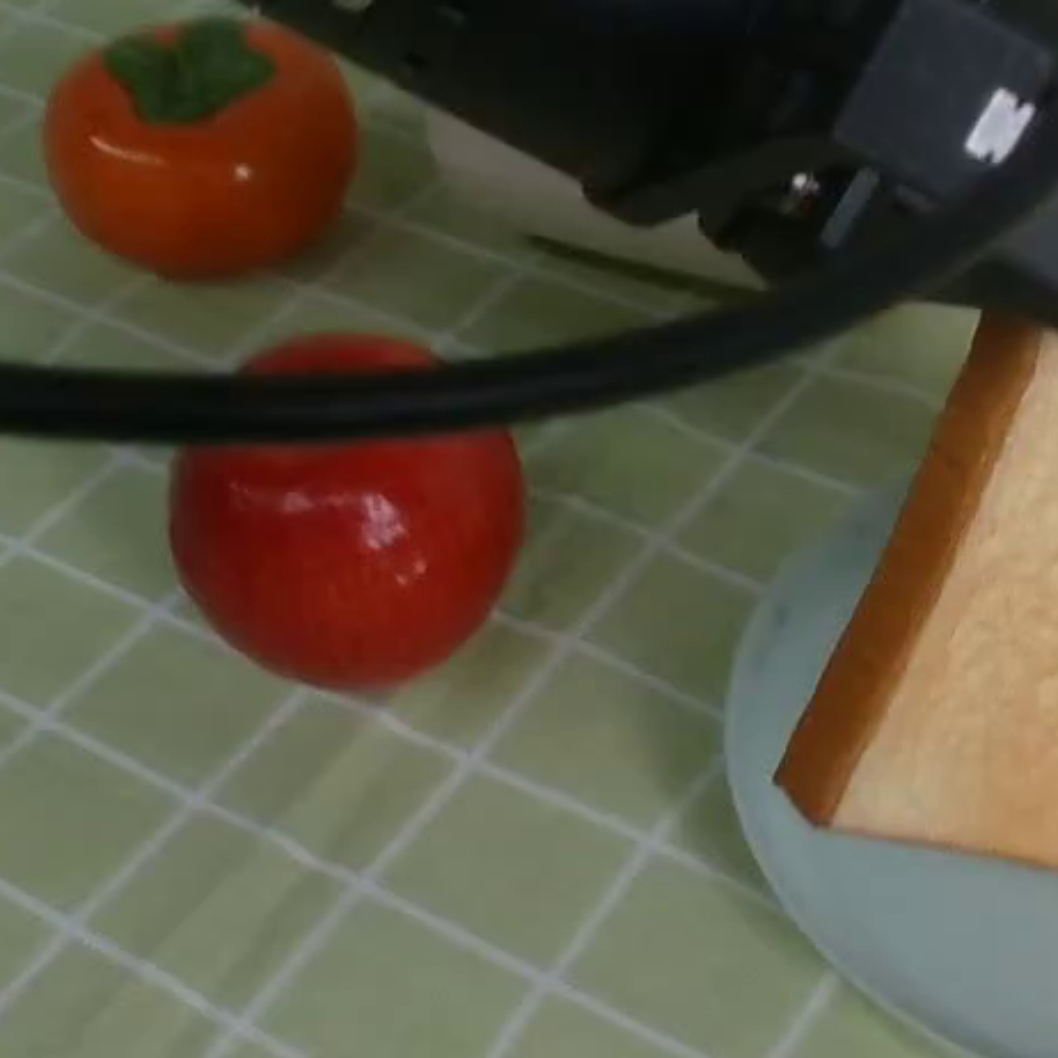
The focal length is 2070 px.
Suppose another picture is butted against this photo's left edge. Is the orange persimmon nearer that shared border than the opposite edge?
Yes.
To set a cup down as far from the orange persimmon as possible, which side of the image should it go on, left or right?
Right.
